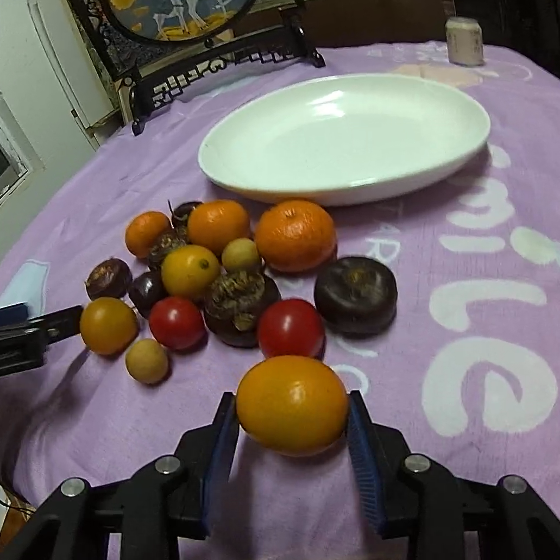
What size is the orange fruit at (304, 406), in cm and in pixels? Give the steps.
True span ~ 3.7 cm
Opposite edges: (236, 406), (347, 406)
Apparent span = 347 - 236 = 111 px
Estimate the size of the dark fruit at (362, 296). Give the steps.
True span ~ 3.9 cm
Opposite edges: (314, 296), (397, 296)
Apparent span = 397 - 314 = 83 px
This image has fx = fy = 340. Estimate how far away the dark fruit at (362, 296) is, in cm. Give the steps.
Distance = focal length * true span / apparent span = 340 * 3.9 / 83 = 16.0 cm
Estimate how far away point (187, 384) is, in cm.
16.6
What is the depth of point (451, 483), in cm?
6.6
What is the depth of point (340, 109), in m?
0.311
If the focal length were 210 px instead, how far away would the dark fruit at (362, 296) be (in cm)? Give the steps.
Distance = focal length * true span / apparent span = 210 * 3.9 / 83 = 9.9 cm
